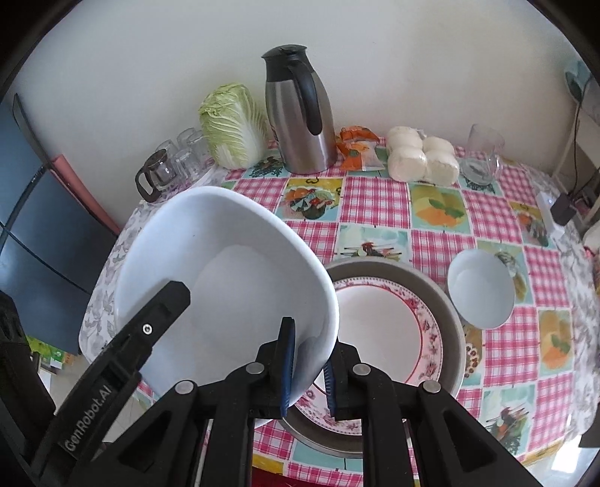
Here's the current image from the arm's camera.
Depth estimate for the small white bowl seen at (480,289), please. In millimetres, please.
Estimated at 253 mm.
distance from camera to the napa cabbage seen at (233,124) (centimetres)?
I'd say 39.1 cm.
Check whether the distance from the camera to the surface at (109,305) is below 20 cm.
no
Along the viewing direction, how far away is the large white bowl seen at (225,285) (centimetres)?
It's about 14.4 cm away.
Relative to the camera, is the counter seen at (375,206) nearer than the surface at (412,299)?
no
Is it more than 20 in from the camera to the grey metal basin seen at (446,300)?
no
